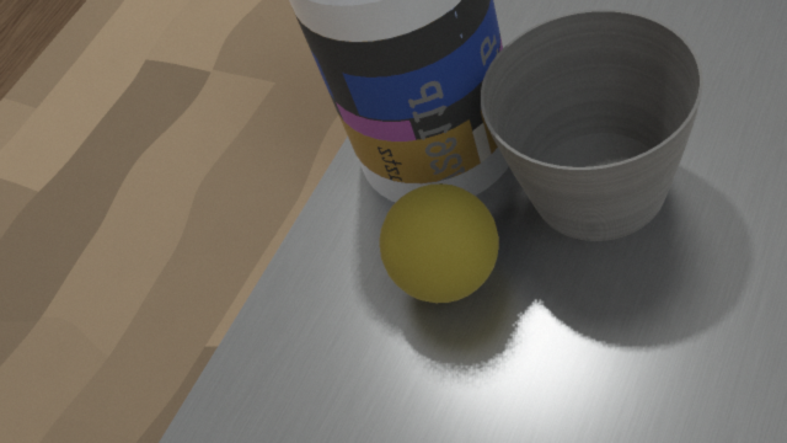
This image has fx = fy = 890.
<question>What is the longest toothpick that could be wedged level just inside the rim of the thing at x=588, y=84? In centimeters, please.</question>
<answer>About 6.6 cm.</answer>
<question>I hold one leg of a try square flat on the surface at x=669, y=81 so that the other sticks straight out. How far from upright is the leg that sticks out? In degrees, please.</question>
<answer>About 79°.</answer>
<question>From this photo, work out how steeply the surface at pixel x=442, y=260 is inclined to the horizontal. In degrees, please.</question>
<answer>About 52°.</answer>
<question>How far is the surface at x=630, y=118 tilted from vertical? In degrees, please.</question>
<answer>About 13°.</answer>
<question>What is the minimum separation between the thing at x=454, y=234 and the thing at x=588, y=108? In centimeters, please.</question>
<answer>About 1.4 cm.</answer>
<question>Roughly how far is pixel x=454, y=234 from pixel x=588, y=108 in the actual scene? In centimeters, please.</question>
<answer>About 8.2 cm.</answer>
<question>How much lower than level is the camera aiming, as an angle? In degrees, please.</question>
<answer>About 51°.</answer>
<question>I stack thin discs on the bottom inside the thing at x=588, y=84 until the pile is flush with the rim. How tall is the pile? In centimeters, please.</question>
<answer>About 5.0 cm.</answer>
